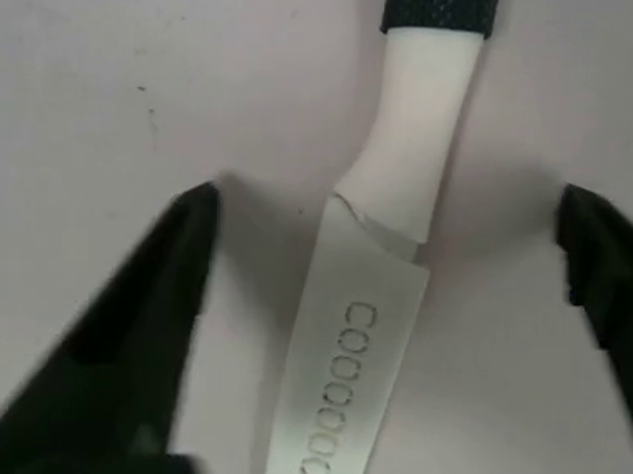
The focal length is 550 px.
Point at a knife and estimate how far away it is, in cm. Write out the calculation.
Position in the image: (364, 286)
Edges: (333, 192), (432, 218)
Apparent size = √((432 - 333)² + (218 - 192)²) = 102 px
True size ≈ 2.1 cm
Distance from the camera = focal length × true size / apparent size = 550 × 2.1 / 102 = 11.3 cm
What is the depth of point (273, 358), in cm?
12.8
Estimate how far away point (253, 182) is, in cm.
11.3
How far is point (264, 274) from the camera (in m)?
0.121
